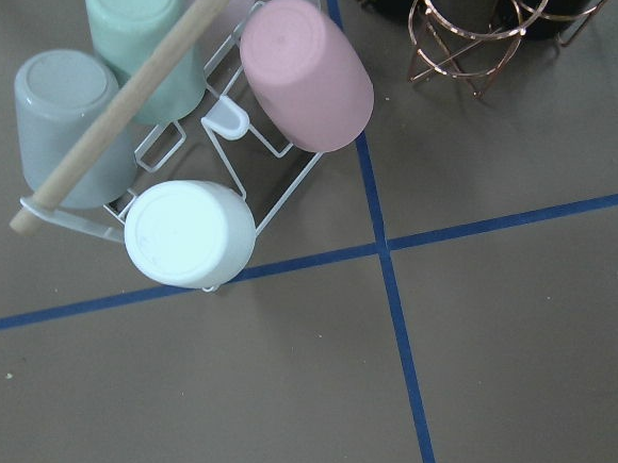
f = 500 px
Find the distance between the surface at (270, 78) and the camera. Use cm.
29.6 centimeters
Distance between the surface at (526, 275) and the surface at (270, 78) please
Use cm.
27.0 centimeters
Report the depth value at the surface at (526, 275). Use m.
0.414 meters
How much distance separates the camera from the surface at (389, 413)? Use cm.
40.8 centimeters
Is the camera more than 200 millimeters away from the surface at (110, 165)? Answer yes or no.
Yes
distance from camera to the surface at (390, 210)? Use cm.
43.0 centimeters
